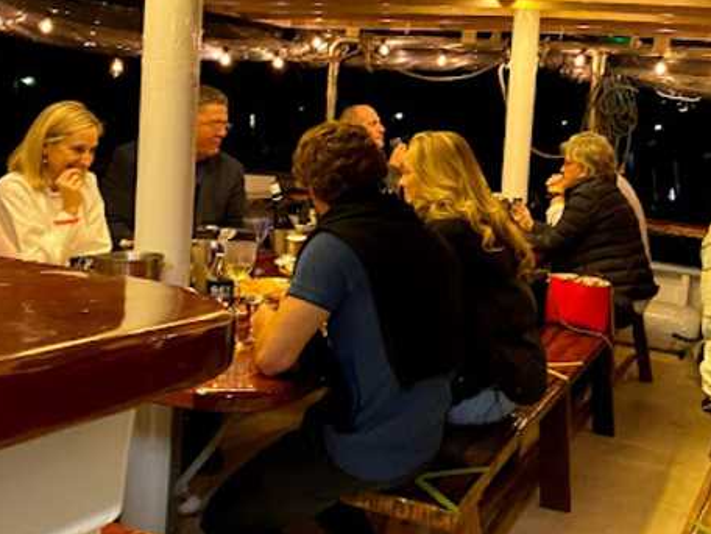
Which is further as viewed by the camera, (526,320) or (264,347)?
(526,320)

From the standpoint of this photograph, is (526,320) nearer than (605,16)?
Yes

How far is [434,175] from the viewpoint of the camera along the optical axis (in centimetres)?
313

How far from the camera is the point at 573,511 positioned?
392 centimetres

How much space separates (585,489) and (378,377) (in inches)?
77.4

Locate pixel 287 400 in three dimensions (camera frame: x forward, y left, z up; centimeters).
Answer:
(248, 17, -33)

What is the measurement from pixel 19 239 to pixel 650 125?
6.94 metres

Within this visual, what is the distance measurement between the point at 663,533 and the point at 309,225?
7.75 feet

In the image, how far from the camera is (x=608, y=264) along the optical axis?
514 cm

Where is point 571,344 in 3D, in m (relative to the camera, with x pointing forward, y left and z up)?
(4.34, -0.98, -0.35)

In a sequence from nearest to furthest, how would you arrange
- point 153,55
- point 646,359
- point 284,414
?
point 153,55
point 284,414
point 646,359

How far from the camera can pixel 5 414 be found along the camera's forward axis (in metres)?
0.52

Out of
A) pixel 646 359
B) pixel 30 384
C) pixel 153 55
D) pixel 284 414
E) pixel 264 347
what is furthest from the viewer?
pixel 646 359

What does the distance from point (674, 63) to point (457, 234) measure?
5.19m

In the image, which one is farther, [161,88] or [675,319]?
[675,319]

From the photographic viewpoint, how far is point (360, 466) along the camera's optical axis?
2.63 m

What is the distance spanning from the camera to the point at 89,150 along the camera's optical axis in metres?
3.42

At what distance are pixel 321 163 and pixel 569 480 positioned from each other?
209cm

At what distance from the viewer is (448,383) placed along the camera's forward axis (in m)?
2.74

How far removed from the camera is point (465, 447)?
9.69 ft

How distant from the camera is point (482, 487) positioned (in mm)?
2768

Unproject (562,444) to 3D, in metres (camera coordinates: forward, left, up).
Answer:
(3.85, -0.83, -0.71)

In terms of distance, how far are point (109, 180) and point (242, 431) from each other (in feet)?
4.48
